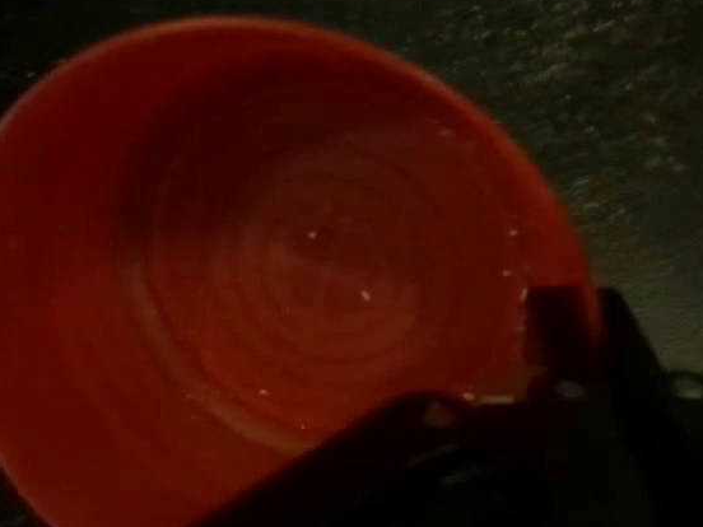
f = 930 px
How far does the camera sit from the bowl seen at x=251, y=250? 20.9 centimeters from the camera.
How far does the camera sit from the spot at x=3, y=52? 33.4 centimeters from the camera.
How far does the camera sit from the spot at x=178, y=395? 21.3 centimeters from the camera.
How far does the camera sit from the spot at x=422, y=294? 20.7 centimeters from the camera.
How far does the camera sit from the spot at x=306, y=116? 19.8 centimeters from the camera.
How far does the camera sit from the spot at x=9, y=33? 33.3 centimeters from the camera.
